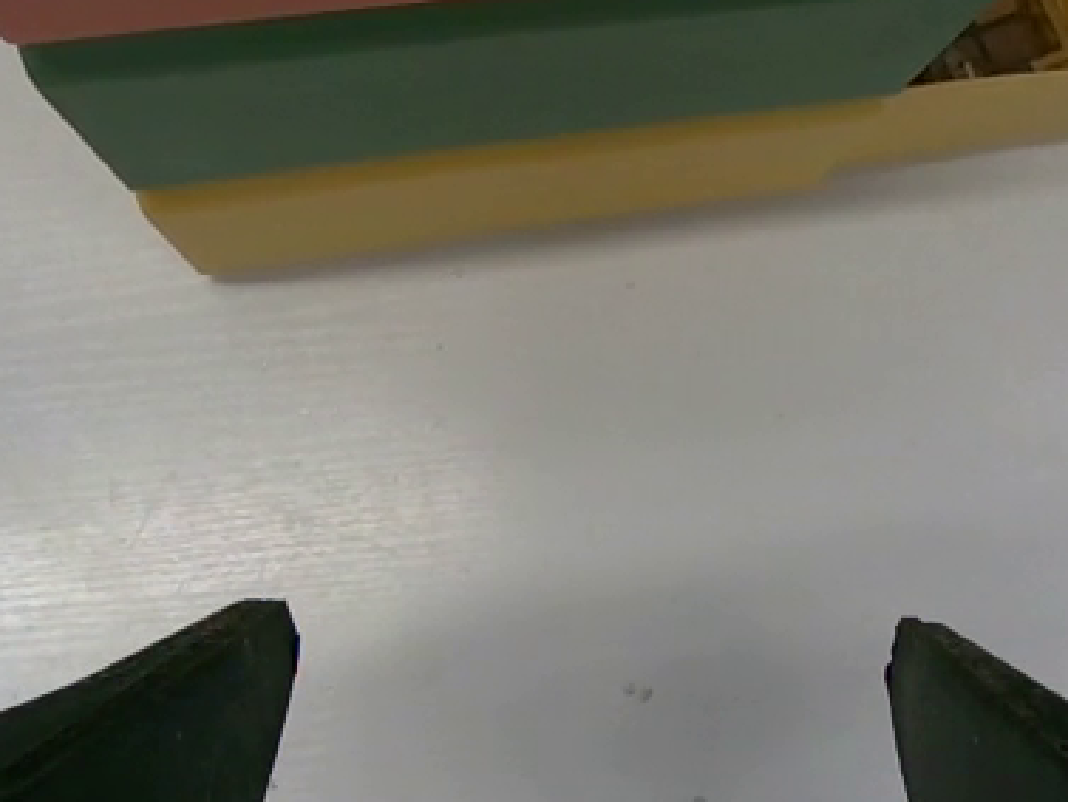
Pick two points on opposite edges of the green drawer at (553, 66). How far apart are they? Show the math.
Real size ~ 19.1 cm
Endpoints: (70, 119), (963, 23)
Apparent size = sqrt((963 - 70)**2 + (119 - 23)**2) = 898 px
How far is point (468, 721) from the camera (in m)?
0.35
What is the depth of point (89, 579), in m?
0.33
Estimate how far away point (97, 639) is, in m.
0.33
